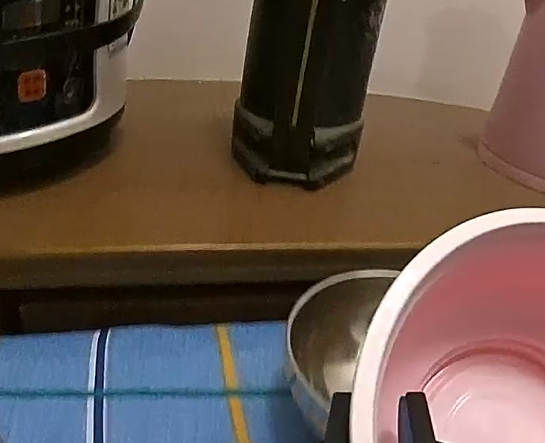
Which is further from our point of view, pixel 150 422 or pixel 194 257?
pixel 194 257

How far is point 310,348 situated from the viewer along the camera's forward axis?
0.244 metres

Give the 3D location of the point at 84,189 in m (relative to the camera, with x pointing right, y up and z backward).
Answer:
(-0.148, 0.027, -0.360)

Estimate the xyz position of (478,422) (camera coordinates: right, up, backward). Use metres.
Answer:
(0.067, -0.066, -0.140)

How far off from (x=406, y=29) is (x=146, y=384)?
1.964 feet

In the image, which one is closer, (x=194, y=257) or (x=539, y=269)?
(x=539, y=269)

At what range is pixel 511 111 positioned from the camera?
46.9 centimetres

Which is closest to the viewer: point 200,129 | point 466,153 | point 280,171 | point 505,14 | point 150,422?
point 150,422

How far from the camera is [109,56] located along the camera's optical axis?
35.9 cm

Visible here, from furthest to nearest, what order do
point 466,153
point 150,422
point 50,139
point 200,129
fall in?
point 466,153 > point 200,129 > point 50,139 > point 150,422

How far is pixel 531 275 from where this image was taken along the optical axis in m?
0.128

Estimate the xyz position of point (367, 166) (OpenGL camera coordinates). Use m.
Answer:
(0.088, 0.053, -0.450)

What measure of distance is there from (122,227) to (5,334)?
4.79 inches

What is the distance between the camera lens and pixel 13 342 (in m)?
0.278

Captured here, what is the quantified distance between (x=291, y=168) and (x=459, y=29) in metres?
0.450

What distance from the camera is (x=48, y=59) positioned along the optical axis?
0.311m

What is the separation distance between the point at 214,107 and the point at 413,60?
0.320 meters

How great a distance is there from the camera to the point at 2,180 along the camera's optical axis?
0.348 meters

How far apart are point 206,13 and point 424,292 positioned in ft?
1.920

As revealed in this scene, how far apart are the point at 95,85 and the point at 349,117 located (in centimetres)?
20.8

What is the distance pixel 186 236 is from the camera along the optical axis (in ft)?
1.040

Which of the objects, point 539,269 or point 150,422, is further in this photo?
point 150,422

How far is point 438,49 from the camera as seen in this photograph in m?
0.673
